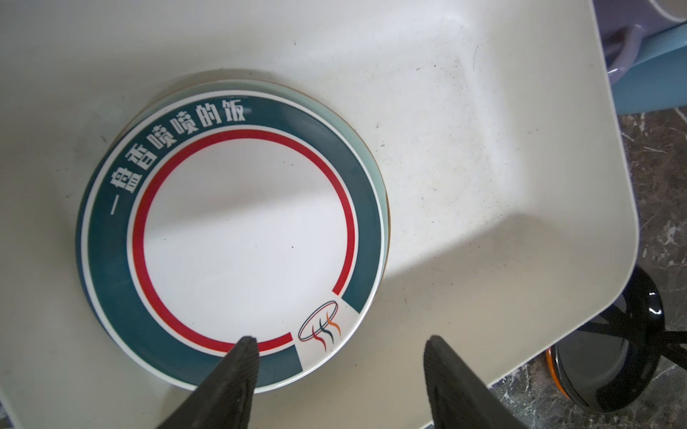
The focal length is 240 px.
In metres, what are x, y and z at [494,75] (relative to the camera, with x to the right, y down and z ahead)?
(0.142, -0.120, 0.221)

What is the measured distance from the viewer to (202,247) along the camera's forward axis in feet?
0.524

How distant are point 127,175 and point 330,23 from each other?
177mm

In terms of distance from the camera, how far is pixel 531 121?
0.684 ft

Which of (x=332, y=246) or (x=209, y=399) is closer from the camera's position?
(x=209, y=399)

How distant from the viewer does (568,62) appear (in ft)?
0.570

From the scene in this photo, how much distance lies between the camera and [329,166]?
16.8cm

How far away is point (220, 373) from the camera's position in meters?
0.074

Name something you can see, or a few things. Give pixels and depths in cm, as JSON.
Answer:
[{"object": "dark-rimmed plate", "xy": [238, 238], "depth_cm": 16.4}]

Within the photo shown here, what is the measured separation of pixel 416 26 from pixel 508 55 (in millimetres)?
83

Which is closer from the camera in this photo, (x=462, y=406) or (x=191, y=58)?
(x=462, y=406)

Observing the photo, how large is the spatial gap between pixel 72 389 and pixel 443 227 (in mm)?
263

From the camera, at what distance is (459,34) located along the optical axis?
0.719ft

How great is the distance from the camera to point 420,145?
0.703ft

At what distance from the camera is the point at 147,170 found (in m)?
0.145

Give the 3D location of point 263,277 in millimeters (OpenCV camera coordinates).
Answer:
(-54, 41, 168)

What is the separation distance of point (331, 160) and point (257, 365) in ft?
0.389

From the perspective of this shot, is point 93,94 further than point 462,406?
Yes
